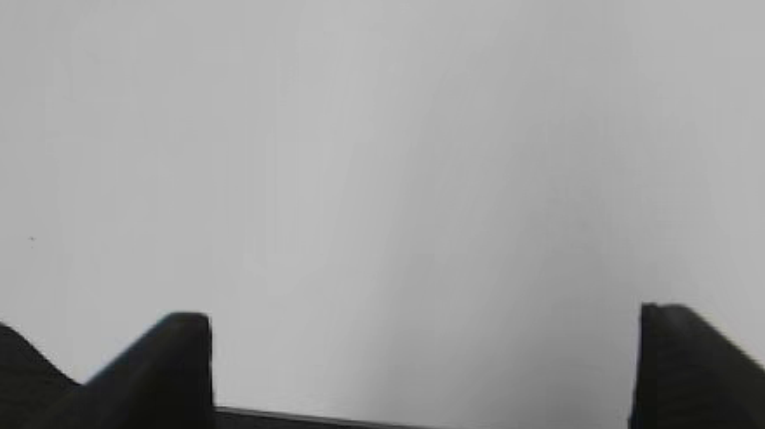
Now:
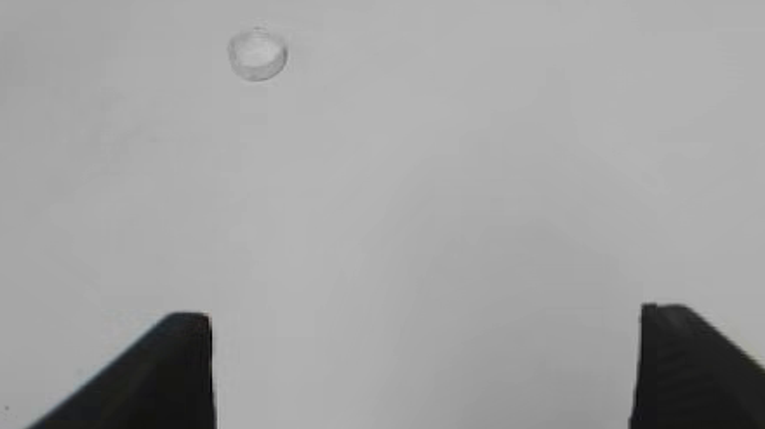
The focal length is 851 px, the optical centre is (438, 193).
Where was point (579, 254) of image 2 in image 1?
[654, 141]
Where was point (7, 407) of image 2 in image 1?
[29, 236]
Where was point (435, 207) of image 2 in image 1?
[500, 68]
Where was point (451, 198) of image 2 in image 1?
[519, 60]
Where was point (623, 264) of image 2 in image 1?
[701, 159]
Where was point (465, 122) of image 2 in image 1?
out of view
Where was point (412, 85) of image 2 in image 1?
out of view
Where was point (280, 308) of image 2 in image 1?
[321, 164]
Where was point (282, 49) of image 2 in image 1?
out of view
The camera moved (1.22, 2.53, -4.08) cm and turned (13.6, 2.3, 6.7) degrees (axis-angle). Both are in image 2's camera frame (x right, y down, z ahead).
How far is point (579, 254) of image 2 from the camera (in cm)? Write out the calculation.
Match in image 1: (654, 141)
Lens distortion: small
With the camera's turn undone = (654, 141) rotated by (-13.6, -2.3, -6.7) degrees = (624, 321)
Parallax in y = 321 - 254 = 67 px
Pixels from centre = 321 - 193 = 128 px
Depth = (focal length × move down - pixels from centre × move ahead) / parallax = (851 × 2.53 - 128 × (-4.08)) / 67 = (2153.03 - (-522.24)) / 67 = 2675.27 / 67 = 39.9 cm
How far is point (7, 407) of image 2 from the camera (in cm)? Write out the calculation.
Match in image 1: (29, 236)
Lens distortion: small
With the camera's turn undone = (29, 236) rotated by (-13.6, -2.3, -6.7) degrees = (-15, 502)
Parallax in y = 502 - 407 = 95 px
Pixels from centre = 502 - 193 = 309 px
Depth = (focal length × move down - pixels from centre × move ahead) / parallax = (851 × 2.53 - 309 × (-4.08)) / 95 = (2153.03 - (-1260.72)) / 95 = 3413.75 / 95 = 35.9 cm
